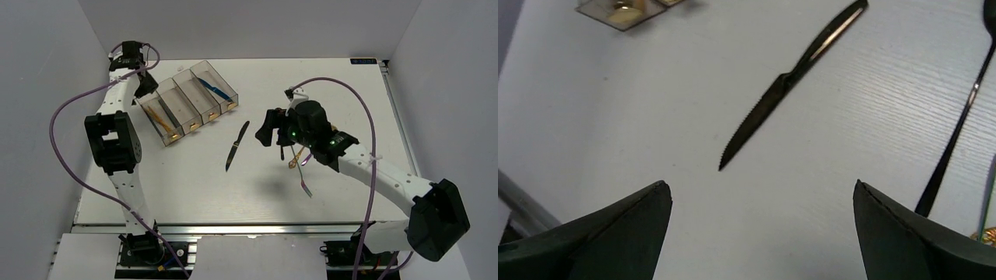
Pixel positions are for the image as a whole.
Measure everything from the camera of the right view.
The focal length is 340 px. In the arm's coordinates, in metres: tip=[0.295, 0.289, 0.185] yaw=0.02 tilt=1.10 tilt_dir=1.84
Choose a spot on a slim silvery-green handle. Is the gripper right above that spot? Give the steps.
Slim silvery-green handle: at (988, 190)
Spot straight below the gripper: (851, 197)
Offset right in the picture: about 0.105 m
Offset up in the picture: about 0.005 m
Picture right, in the arm's axes = (cos(yaw), sin(yaw)) = (cos(0.02), sin(0.02)) = (1.000, 0.020)
Picture up, in the arm's axes = (-sin(yaw), cos(yaw)) = (-0.020, 1.000)
Move = offset right * picture right + offset up * picture up = 0.105 * (1.000, 0.020) + 0.005 * (-0.020, 1.000) = (0.105, 0.007) m
New position = tip + move = (0.295, 0.289) + (0.105, 0.007) = (0.400, 0.296) m
Distance to move = sqrt(0.105^2 + 0.007^2) = 0.105 m
Lined up (within 0.02 m)? 0.105 >= 0.02, so no
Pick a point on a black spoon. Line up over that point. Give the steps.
Black spoon: at (984, 70)
Spot straight below the gripper: (851, 197)
Offset right in the picture: about 0.108 m
Offset up in the picture: about 0.099 m
Picture right, in the arm's axes = (cos(yaw), sin(yaw)) = (cos(0.02), sin(0.02)) = (1.000, 0.020)
Picture up, in the arm's axes = (-sin(yaw), cos(yaw)) = (-0.020, 1.000)
Move = offset right * picture right + offset up * picture up = 0.108 * (1.000, 0.020) + 0.099 * (-0.020, 1.000) = (0.106, 0.101) m
New position = tip + move = (0.295, 0.289) + (0.106, 0.101) = (0.401, 0.390) m
Distance to move = sqrt(0.106^2 + 0.101^2) = 0.146 m
Lined up already (within 0.02 m)? 0.146 >= 0.02, so no
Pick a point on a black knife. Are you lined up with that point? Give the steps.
Black knife: at (789, 82)
Spot straight below the gripper: (851, 197)
Offset right in the picture: about -0.056 m
Offset up in the picture: about 0.111 m
Picture right, in the arm's axes = (cos(yaw), sin(yaw)) = (cos(0.02), sin(0.02)) = (1.000, 0.020)
Picture up, in the arm's axes = (-sin(yaw), cos(yaw)) = (-0.020, 1.000)
Move = offset right * picture right + offset up * picture up = -0.056 * (1.000, 0.020) + 0.111 * (-0.020, 1.000) = (-0.058, 0.110) m
New position = tip + move = (0.295, 0.289) + (-0.058, 0.110) = (0.237, 0.399) m
Distance to move = sqrt((-0.058)^2 + 0.110^2) = 0.124 m
Lined up (within 0.02 m)? 0.124 >= 0.02, so no
